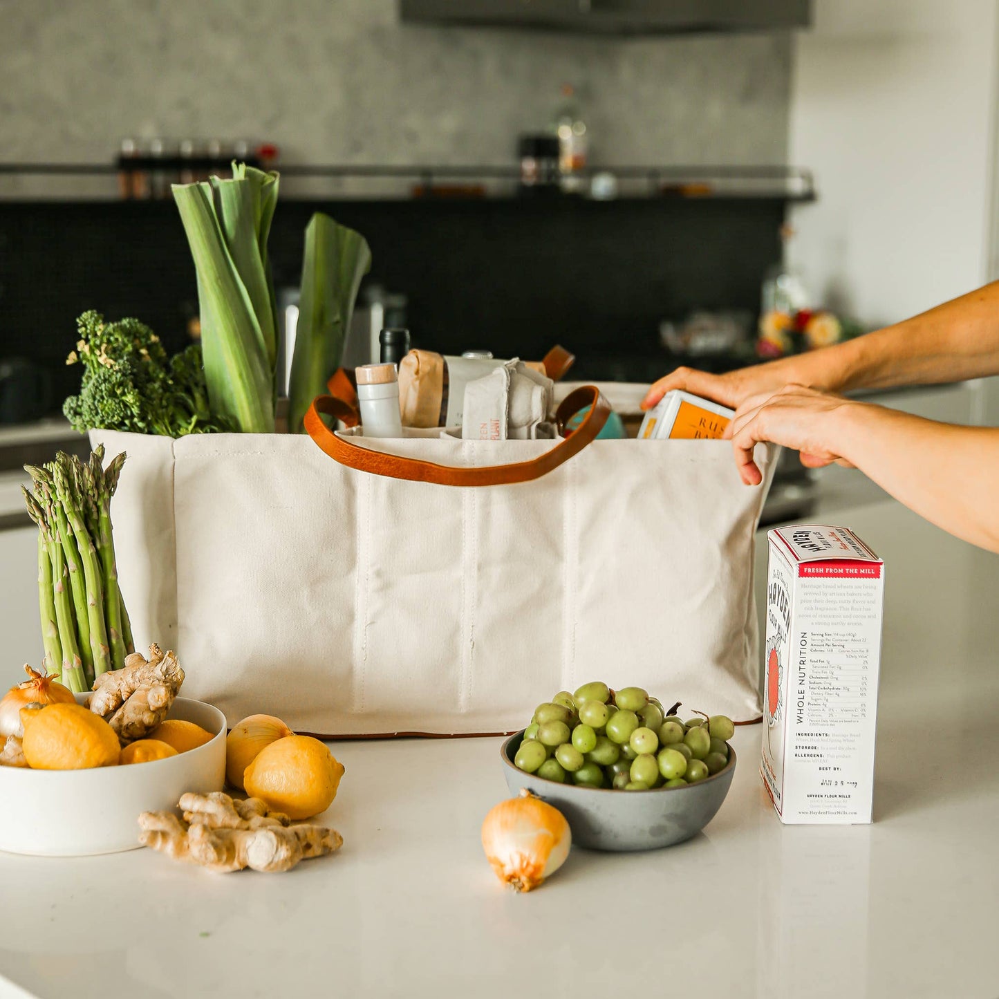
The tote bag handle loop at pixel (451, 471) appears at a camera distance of 1.21m.
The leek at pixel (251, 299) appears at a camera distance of 1.34m.
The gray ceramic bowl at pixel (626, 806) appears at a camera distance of 1.10m.
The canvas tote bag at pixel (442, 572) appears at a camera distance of 1.26m.
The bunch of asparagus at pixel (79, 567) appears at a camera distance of 1.20m.
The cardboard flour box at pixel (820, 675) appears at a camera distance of 1.14m.
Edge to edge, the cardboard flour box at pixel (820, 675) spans 0.07m.
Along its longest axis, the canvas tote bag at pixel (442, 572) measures 0.44m.
